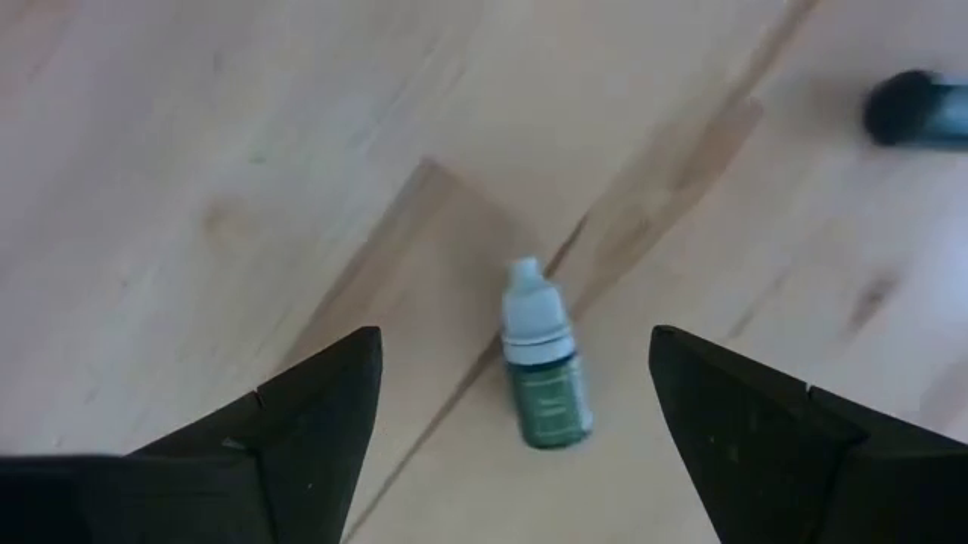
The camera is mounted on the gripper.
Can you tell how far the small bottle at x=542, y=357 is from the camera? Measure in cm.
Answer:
12 cm.
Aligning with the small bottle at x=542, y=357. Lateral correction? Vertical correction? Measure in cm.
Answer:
Right by 0 cm and down by 1 cm.
